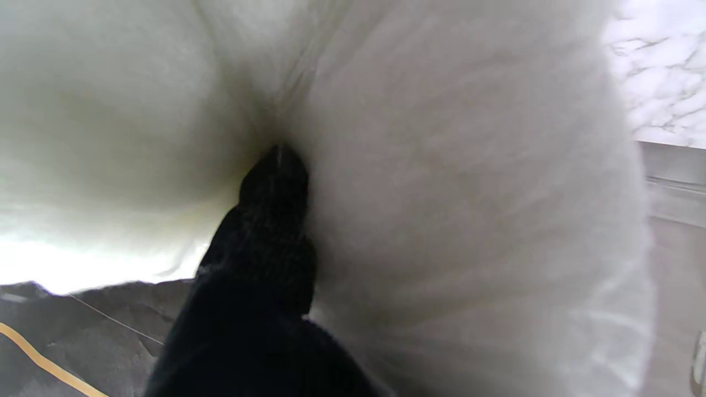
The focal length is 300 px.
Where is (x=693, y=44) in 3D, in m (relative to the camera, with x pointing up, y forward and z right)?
(0.132, 0.231, 0.275)

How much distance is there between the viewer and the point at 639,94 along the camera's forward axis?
30.4 cm

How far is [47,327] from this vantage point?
64.6 centimetres

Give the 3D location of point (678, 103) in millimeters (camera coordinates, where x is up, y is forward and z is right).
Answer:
(111, 303, 342)

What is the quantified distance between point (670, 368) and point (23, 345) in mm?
1207

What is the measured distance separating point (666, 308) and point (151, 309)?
0.870m

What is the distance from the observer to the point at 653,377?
0.425 meters

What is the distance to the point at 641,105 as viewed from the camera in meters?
0.320

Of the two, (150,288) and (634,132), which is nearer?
(634,132)

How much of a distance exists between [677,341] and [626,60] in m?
0.423

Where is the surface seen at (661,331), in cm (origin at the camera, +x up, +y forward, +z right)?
(-17.5, 42.9, 45.8)

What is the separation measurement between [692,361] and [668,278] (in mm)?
118

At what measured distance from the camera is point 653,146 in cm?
43.5

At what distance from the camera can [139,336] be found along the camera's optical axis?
0.587 metres

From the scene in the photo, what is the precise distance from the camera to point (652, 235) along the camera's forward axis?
0.447m

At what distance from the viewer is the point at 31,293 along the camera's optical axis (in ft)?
2.221

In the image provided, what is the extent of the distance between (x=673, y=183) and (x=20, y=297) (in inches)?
50.75

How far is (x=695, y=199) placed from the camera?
1.423 feet

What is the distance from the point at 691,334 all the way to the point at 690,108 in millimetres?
336
